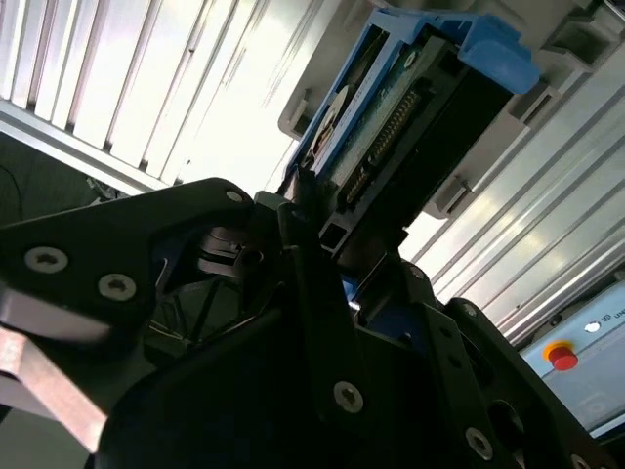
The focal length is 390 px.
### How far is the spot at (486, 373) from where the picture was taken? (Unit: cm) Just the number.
10.0

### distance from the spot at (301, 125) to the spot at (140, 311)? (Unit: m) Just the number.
0.328

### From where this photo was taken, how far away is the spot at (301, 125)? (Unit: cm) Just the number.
37.2

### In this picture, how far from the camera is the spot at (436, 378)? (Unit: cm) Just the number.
7.9

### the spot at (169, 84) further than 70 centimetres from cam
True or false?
false

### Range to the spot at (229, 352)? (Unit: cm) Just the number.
7.0

